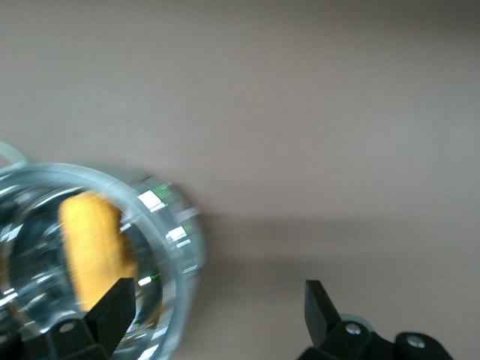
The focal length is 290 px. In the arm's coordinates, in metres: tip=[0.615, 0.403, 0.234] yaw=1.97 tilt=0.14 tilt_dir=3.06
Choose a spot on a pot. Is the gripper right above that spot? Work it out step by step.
Pot: at (169, 226)
Going straight down, the gripper lands at: (221, 225)
Offset right in the picture ≈ -0.048 m
Offset up in the picture ≈ 0.019 m
Picture right, in the arm's axes = (cos(yaw), sin(yaw)) = (cos(1.97), sin(1.97)) = (-0.389, 0.921)
Picture up, in the arm's axes = (-sin(yaw), cos(yaw)) = (-0.921, -0.389)
Move = offset right × picture right + offset up × picture up = -0.048 × (-0.389, 0.921) + 0.019 × (-0.921, -0.389) = (0.001, -0.052) m
New position = tip + move = (0.615, 0.403) + (0.001, -0.052) = (0.616, 0.351) m
Length of the move = √(0.001² + (-0.052)²) = 0.052 m
Lined up (within 0.02 m)? 0.052 ≥ 0.02, so no
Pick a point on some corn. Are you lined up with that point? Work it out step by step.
Corn: at (94, 248)
Going straight down, the gripper lands at: (221, 225)
Offset right in the picture ≈ -0.134 m
Offset up in the picture ≈ -0.009 m
Picture right, in the arm's axes = (cos(yaw), sin(yaw)) = (cos(1.97), sin(1.97)) = (-0.389, 0.921)
Picture up, in the arm's axes = (-sin(yaw), cos(yaw)) = (-0.921, -0.389)
Move = offset right × picture right + offset up × picture up = -0.134 × (-0.389, 0.921) + (-0.009) × (-0.921, -0.389) = (0.060, -0.120) m
New position = tip + move = (0.615, 0.403) + (0.060, -0.120) = (0.675, 0.283) m
Length of the move = √(0.060² + (-0.120)²) = 0.134 m
Lined up (within 0.02 m)? 0.134 ≥ 0.02, so no
